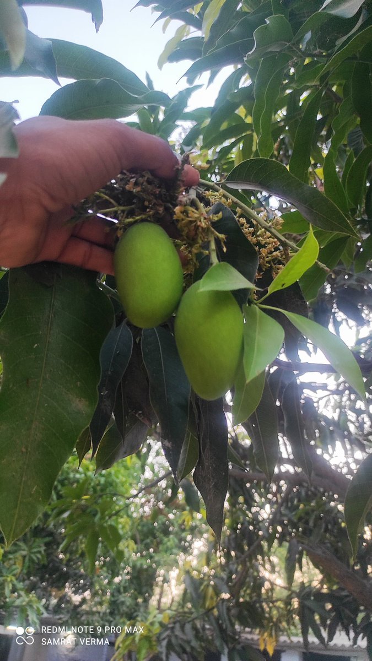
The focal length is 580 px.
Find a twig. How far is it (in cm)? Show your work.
Pixel: (259, 220)
Opposite edges: (203, 179), (329, 271)
Size in pixels = √((329 − 203)² + (271 − 179)²) = 156 px
Actual size ≈ 13.2 cm
Depth = focal length × actual size ÷ size in pixels = 580 × 13.2 ÷ 156 = 49.1 cm
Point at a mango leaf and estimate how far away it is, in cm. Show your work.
Pixel: (167, 389)
Opposite edges: (157, 327), (175, 478)
Size in pixels = √((175 − 157)² + (478 − 327)²) = 152 px
Actual size ≈ 14.9 cm
Depth = focal length × actual size ÷ size in pixels = 580 × 14.9 ÷ 152 = 56.9 cm
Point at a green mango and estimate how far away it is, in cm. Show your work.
Pixel: (209, 340)
Opposite edges: (198, 281), (214, 397)
Size in pixels = √((214 − 198)² + (397 − 281)²) = 117 px
Actual size ≈ 8.0 cm
Depth = focal length × actual size ÷ size in pixels = 580 × 8.0 ÷ 117 = 39.7 cm
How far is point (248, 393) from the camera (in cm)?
42.9
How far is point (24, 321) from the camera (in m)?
0.461
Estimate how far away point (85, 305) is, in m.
0.479
